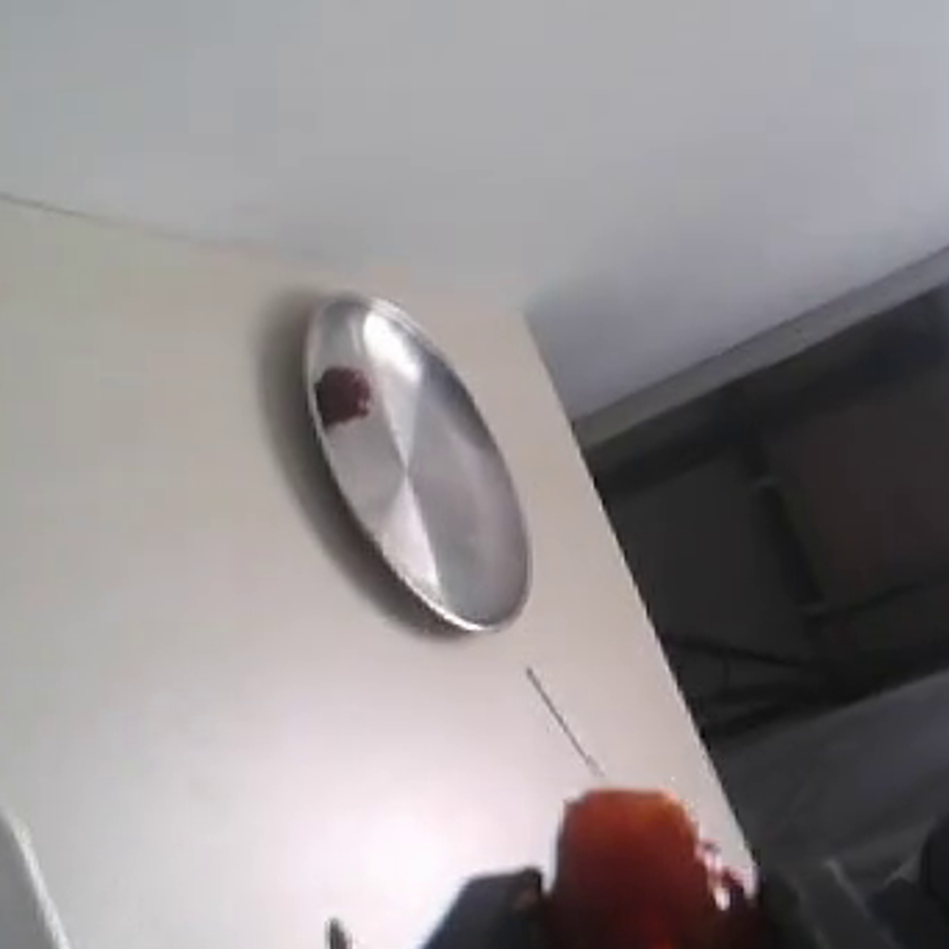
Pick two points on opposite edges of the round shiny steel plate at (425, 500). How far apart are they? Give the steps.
Actual span ≈ 19.6 cm
Edges: (333, 299), (497, 626)
Span in the image = sqrt((497 - 333)^2 + (626 - 299)^2) = 366 px
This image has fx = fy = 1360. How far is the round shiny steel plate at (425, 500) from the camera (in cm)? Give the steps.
Distance = focal length * actual span / span in the image = 1360 * 19.6 / 366 = 72.8 cm
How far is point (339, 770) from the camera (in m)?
0.597
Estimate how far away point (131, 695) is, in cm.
50.0
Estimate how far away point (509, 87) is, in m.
0.642
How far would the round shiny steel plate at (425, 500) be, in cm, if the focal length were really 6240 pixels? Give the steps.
Distance = focal length * actual span / span in the image = 6240 * 19.6 / 366 = 334.2 cm
